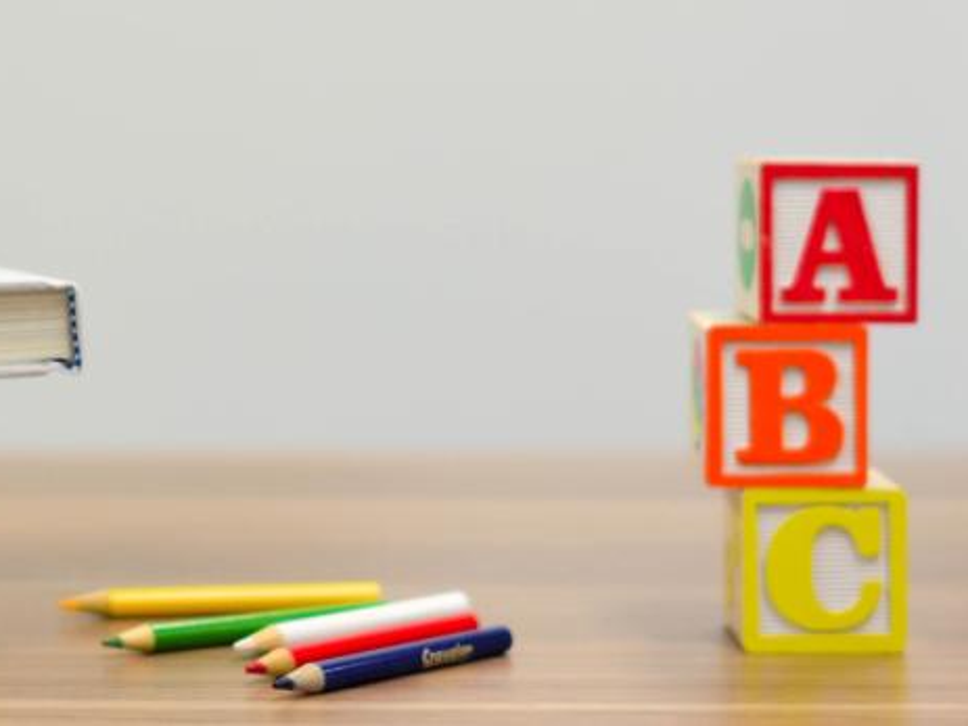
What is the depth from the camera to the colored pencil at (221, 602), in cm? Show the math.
Edge pixels: (60, 604), (384, 596)
Real size across the view: about 8.8 cm
Size in the image = sqrt((384 - 60)^2 + (604 - 596)^2) = 324 px
Focal length: about 4990 px
Distance = focal length * real size / size in the image = 4990 * 8.8 / 324 = 135.5 cm
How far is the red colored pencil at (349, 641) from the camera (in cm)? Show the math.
Edge pixels: (245, 668), (477, 616)
Real size across the view: about 6.2 cm
Size in the image = sqrt((477 - 245)^2 + (668 - 616)^2) = 238 px
Distance = focal length * real size / size in the image = 4990 * 6.2 / 238 = 130.0 cm
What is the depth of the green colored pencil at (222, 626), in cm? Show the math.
Edge pixels: (114, 633), (364, 607)
Real size across the view: about 6.6 cm
Size in the image = sqrt((364 - 114)^2 + (633 - 607)^2) = 251 px
Distance = focal length * real size / size in the image = 4990 * 6.6 / 251 = 131.2 cm
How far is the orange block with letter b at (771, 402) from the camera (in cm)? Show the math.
Edge pixels: (695, 402), (869, 402)
Real size across the view: about 4.6 cm
Size in the image = 869 - 695 = 174 px
Distance = focal length * real size / size in the image = 4990 * 4.6 / 174 = 131.9 cm
